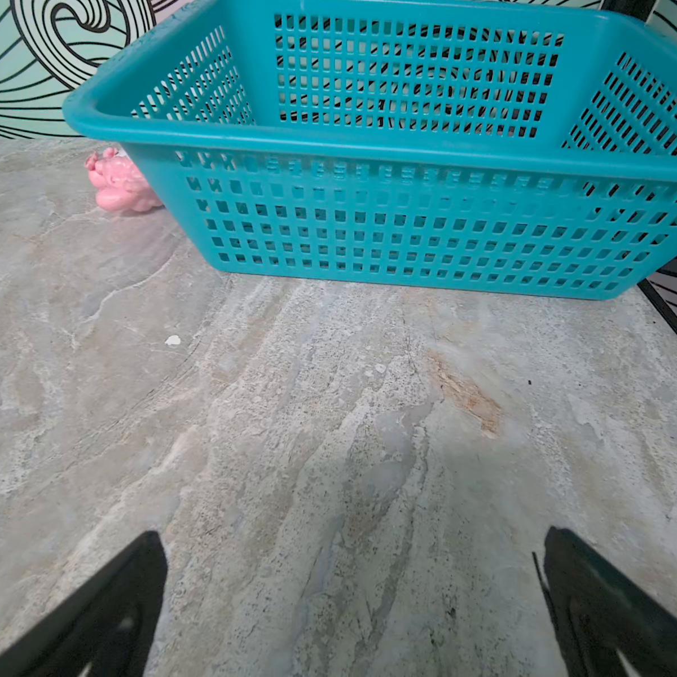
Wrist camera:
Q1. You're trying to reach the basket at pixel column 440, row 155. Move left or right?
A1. With the gripper as reference, the basket at pixel column 440, row 155 sits to the right.

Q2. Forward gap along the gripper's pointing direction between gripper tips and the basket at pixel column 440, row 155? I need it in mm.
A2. Looking down the gripper's axis, the fingertips are behind the basket at pixel column 440, row 155 by 110 mm.

